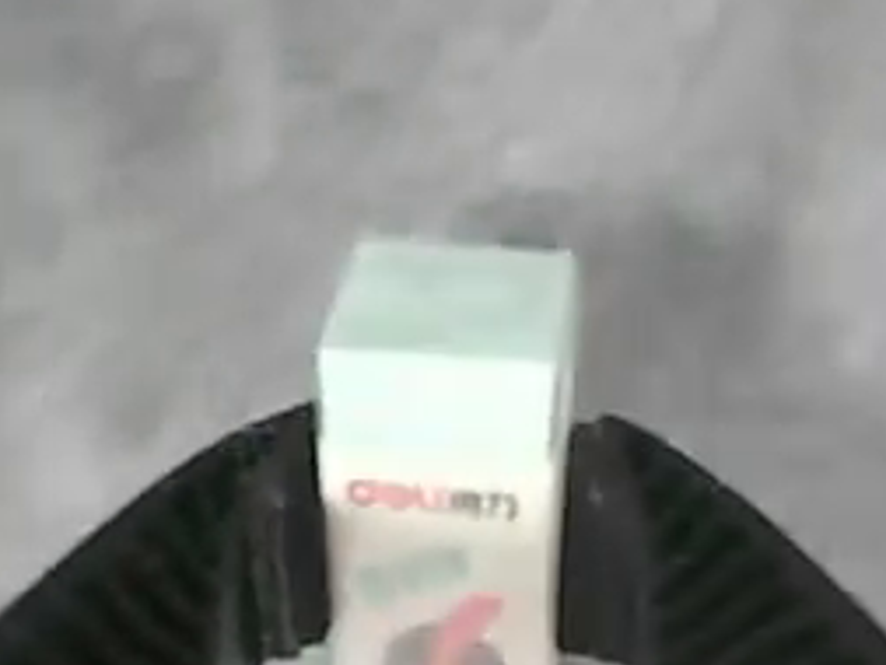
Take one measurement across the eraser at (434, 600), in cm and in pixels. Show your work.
True span ≈ 1.7 cm
Opposite edges: (336, 596), (556, 607)
Apparent span = √((556 − 336)² + (607 − 596)²) = 220 px
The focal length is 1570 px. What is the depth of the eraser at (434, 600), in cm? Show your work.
Depth = focal length × true span / apparent span = 1570 × 1.7 / 220 = 12.1 cm
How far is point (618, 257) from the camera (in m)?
0.125
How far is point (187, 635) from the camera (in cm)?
10.1
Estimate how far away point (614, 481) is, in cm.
12.2
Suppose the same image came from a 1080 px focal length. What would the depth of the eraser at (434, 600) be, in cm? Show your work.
Depth = focal length × true span / apparent span = 1080 × 1.7 / 220 = 8.3 cm
